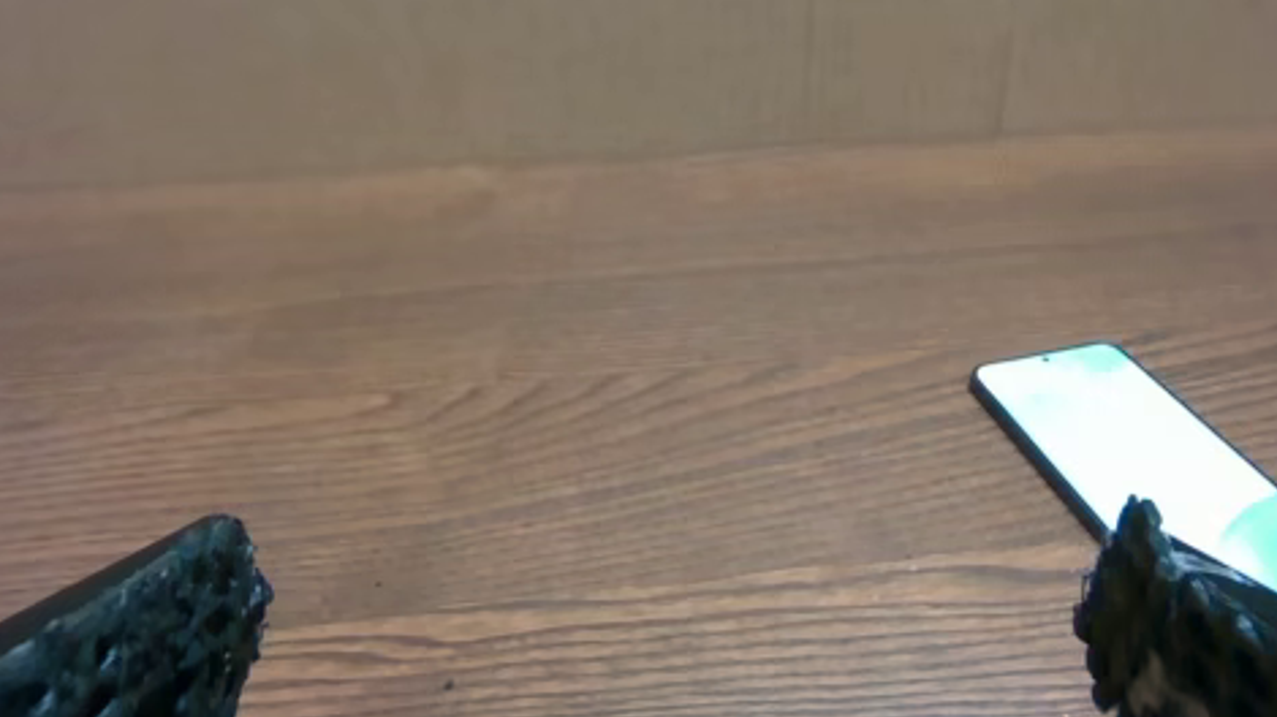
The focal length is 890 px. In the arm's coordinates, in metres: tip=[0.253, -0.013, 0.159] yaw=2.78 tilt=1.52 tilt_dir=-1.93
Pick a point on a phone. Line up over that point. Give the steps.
Phone: at (1118, 444)
Spot straight below the gripper: below the picture
Error right in the picture: about 0.169 m
Error up in the picture: about 0.202 m
Picture right, in the arm's axes = (cos(yaw), sin(yaw)) = (cos(2.78), sin(2.78)) = (-0.935, 0.354)
Picture up, in the arm's axes = (-sin(yaw), cos(yaw)) = (-0.354, -0.935)
Move = error right * picture right + error up * picture up = 0.169 * (-0.935, 0.354) + 0.202 * (-0.354, -0.935) = (-0.230, -0.129) m
Target = tip + move = (0.253, -0.013) + (-0.230, -0.129) = (0.023, -0.142) m
Length of the move = sqrt((-0.230)^2 + (-0.129)^2) = 0.264 m
Already lined up (within 0.02 m)? 0.264 >= 0.02, so no
